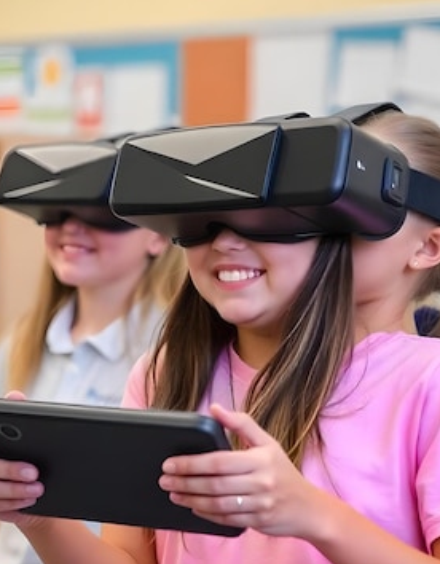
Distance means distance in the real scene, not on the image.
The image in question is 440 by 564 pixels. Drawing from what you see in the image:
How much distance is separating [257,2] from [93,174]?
143 inches

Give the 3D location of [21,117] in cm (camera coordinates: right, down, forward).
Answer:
(-77, -64, 620)

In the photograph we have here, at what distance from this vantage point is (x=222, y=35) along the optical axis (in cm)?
571

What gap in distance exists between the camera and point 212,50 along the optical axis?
574 centimetres

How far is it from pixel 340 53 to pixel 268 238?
414 cm

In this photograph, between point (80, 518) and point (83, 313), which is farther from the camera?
point (83, 313)

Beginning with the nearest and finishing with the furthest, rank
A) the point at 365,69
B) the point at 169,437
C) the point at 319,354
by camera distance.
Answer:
1. the point at 169,437
2. the point at 319,354
3. the point at 365,69

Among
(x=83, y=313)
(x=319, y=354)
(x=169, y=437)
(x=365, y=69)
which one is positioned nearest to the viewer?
(x=169, y=437)

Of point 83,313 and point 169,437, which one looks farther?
point 83,313

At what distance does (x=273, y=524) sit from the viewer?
1.16m

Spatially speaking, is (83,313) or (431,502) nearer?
(431,502)

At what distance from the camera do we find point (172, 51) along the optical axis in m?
5.85

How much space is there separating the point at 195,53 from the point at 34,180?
12.2 ft

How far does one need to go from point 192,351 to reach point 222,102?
13.9 feet

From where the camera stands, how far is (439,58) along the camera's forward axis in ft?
17.1

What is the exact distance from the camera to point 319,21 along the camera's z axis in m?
5.46

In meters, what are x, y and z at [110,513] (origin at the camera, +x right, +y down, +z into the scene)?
(-0.09, 0.19, 1.26)

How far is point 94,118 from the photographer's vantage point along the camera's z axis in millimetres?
6020

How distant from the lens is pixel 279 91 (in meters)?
5.55

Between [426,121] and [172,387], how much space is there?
0.35 m

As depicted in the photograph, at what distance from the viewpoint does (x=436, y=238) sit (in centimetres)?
149

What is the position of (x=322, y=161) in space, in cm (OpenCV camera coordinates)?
(8, -10, 127)

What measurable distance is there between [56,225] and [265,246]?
1067 mm
